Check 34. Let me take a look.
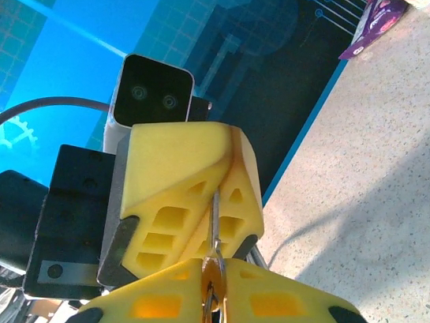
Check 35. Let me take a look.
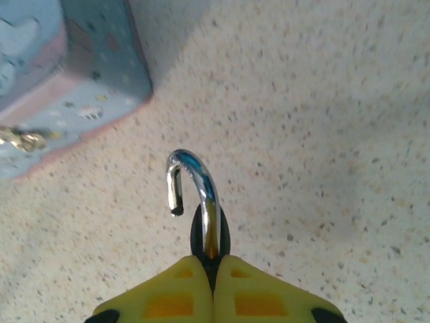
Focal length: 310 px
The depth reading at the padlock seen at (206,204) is 0.092 m.
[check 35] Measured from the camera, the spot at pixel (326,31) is 0.172 m away.
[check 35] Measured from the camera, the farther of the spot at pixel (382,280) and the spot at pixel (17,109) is the spot at pixel (17,109).
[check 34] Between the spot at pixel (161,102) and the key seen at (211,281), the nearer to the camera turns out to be the key seen at (211,281).
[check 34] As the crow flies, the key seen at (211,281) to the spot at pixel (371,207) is 0.317 m.
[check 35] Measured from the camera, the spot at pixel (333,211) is 0.162 m away.
